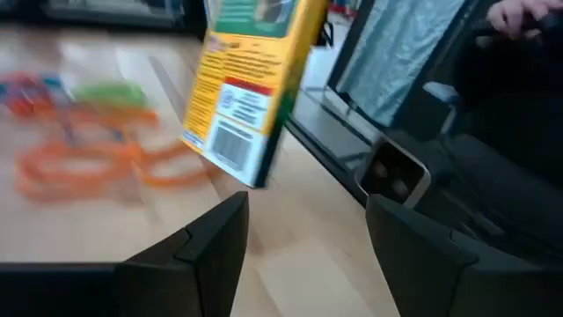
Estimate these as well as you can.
Operator: to point at the box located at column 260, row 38 how must the gripper move in left right and up down
a: 0.021 m left, 0.064 m down
b: 0.021 m right, 0.064 m up
c: 0.021 m right, 0.064 m down
d: 0.021 m left, 0.064 m up
Robot: d
Operator: What is the remaining forward travel for the fingers to reach the box?
a: 0.023 m
b: 0.232 m
c: 0.108 m
d: 0.050 m
Robot: d
